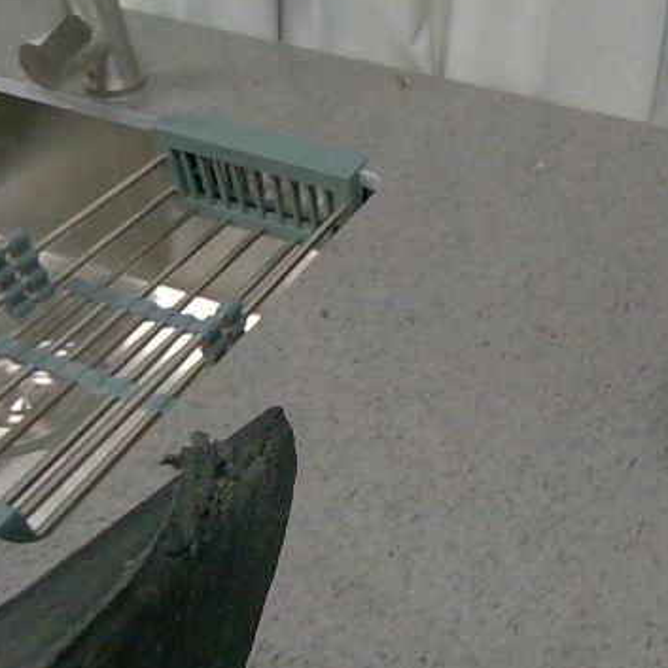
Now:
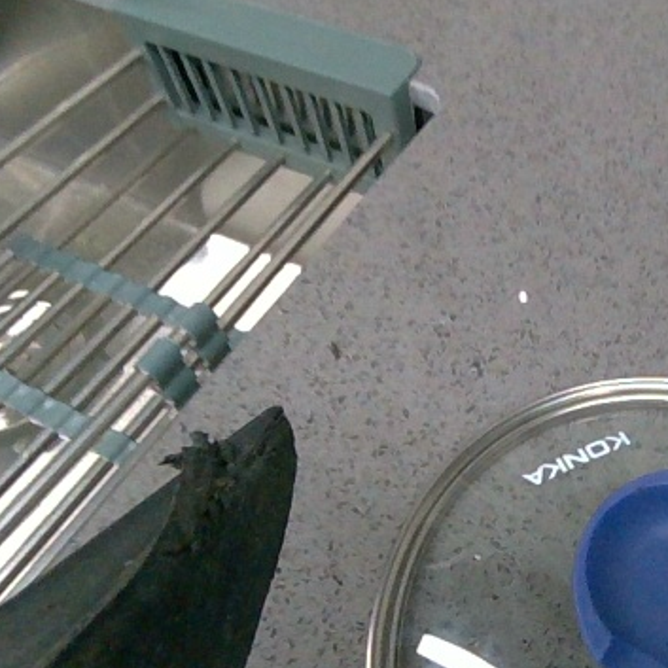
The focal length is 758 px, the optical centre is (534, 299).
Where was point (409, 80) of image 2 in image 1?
[360, 169]
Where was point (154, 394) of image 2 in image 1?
[194, 362]
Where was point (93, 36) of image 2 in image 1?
[124, 149]
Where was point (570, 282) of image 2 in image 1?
[464, 277]
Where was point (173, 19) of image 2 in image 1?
[193, 133]
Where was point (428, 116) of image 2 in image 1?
[371, 192]
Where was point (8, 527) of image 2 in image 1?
[105, 436]
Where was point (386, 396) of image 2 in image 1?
[357, 335]
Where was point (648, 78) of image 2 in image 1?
[513, 168]
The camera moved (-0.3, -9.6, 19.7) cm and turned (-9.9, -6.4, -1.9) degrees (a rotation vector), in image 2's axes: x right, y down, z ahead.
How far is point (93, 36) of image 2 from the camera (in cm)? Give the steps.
Same point in image 1: (124, 149)
Lens distortion: small
With the camera's turn undone = (124, 149) rotated by (9.9, 6.4, 1.9) degrees = (217, 6)
Disparity in x = 217 - 93 = 124 px
Pixels from centre = 217 - 534 = -317 px
Depth = (focal length · move right - pixels from centre · move ahead) / disparity = (758 · (-0.3) - (-317) · 19.7) / 124 = (-227.4 - (-6244.9)) / 124 = 6017.5 / 124 = 48.5 cm
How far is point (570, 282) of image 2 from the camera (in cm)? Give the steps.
Same point in image 1: (464, 277)
Lens distortion: small
With the camera's turn undone = (464, 277) rotated by (9.9, 6.4, 1.9) degrees = (551, 143)
Disparity in y = 143 - 282 = -139 px
Pixels from centre = 143 - 299 = -156 px
Depth = (focal length · move down - pixels from centre · move ahead) / disparity = (758 · (-9.6) - (-156) · 19.7) / (-139) = (-7276.8 - (-3073.2)) / (-139) = -4203.6 / (-139) = 30.2 cm
